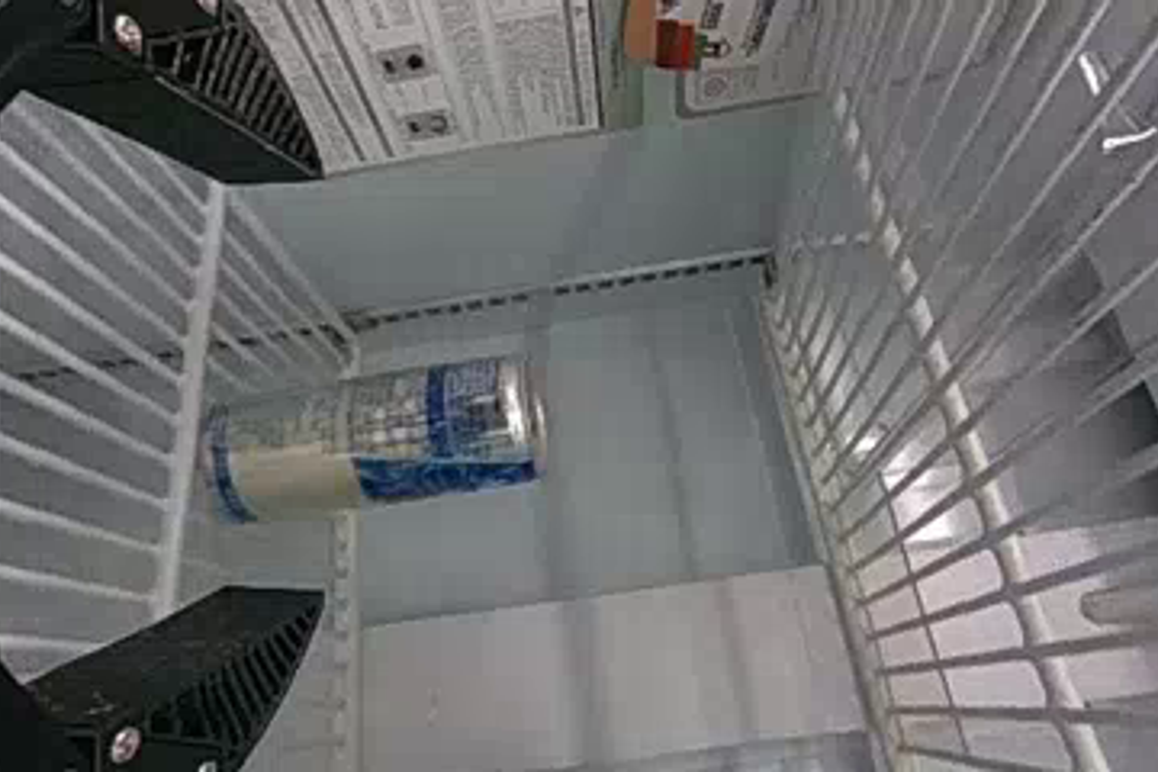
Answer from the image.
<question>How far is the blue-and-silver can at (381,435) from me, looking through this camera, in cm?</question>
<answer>about 26.3 centimetres</answer>
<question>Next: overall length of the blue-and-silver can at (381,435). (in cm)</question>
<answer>about 13.0 centimetres</answer>
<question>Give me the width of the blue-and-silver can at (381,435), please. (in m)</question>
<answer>about 0.049 metres</answer>
